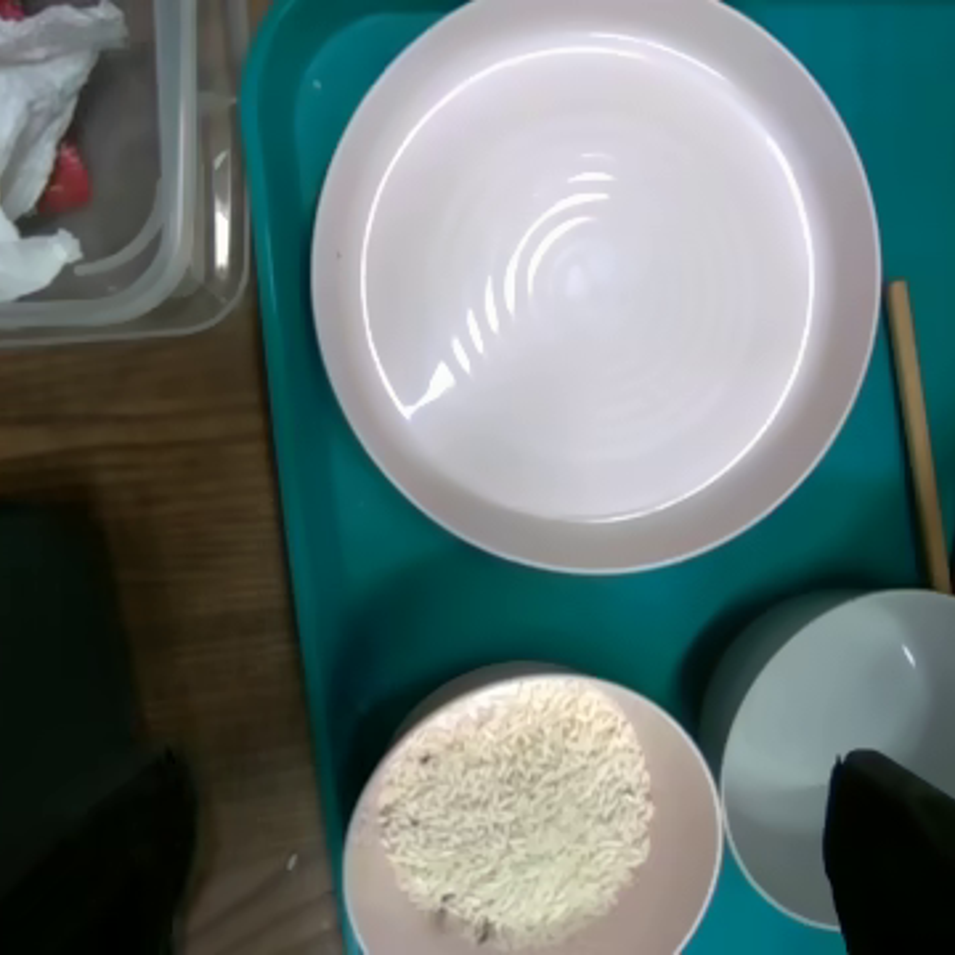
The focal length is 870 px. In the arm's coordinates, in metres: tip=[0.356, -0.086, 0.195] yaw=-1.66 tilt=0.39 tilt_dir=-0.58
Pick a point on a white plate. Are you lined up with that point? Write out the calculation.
White plate: pixel (598, 240)
Spot straight below the gripper: (397, 514)
Error right in the image ≈ 0.066 m
Error up in the image ≈ 0.092 m
Image right, in the arm's axes = (cos(yaw), sin(yaw)) = (cos(-1.66), sin(-1.66)) = (-0.089, -0.996)
Image up, in the arm's axes = (-sin(yaw), cos(yaw)) = (0.996, -0.089)
Move = error right × image right + error up × image up = 0.066 × (-0.089, -0.996) + 0.092 × (0.996, -0.089) = (0.086, -0.074) m
Target = tip + move = (0.356, -0.086) + (0.086, -0.074) = (0.442, -0.160) m
Distance to move = √(0.086² + (-0.074)²) = 0.113 m
Lined up (within 0.02 m)? 0.113 ≥ 0.02, so no
